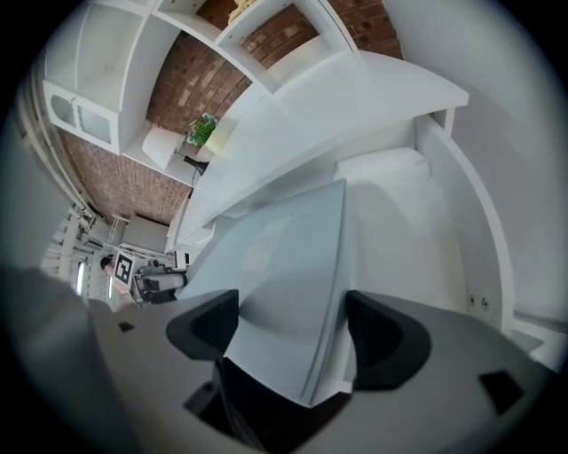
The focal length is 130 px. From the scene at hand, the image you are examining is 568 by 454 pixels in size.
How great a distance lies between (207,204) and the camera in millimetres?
390

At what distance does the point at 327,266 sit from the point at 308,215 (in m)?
0.053

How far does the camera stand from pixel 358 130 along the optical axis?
119 mm

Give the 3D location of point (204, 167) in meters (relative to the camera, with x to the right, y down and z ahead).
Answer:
(-0.484, -0.343, 0.657)

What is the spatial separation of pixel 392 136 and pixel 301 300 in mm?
228

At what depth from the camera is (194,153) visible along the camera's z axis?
757 millimetres

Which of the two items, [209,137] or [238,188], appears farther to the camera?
[209,137]

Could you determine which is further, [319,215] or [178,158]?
[178,158]

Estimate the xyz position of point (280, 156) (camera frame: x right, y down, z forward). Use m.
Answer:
(-0.014, -0.111, 0.196)

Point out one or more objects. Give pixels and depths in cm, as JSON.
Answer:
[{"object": "panel", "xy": [285, 258], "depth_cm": 10.3}]

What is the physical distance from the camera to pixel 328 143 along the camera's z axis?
14.1 cm

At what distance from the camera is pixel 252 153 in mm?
273

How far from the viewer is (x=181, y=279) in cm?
19.6

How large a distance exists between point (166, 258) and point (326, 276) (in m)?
3.089

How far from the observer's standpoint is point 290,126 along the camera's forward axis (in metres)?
0.208

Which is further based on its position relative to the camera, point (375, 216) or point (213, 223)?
point (213, 223)

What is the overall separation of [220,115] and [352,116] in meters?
0.833

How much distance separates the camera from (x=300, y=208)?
0.133m
